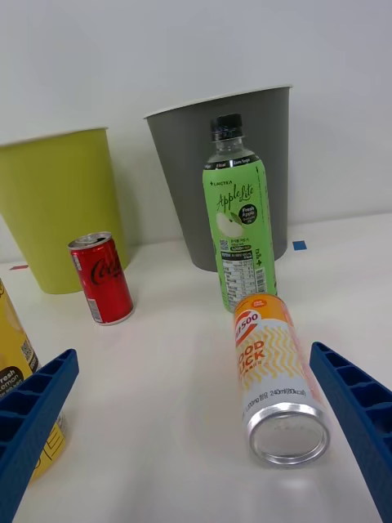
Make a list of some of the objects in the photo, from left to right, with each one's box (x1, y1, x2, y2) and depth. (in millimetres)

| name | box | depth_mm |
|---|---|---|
| yellow-green bin | [0, 127, 129, 293] | 440 |
| red soda can | [69, 232, 133, 325] | 357 |
| gray bin | [145, 85, 291, 270] | 388 |
| green plastic bottle | [203, 114, 277, 311] | 296 |
| orange and white can | [234, 293, 330, 466] | 178 |

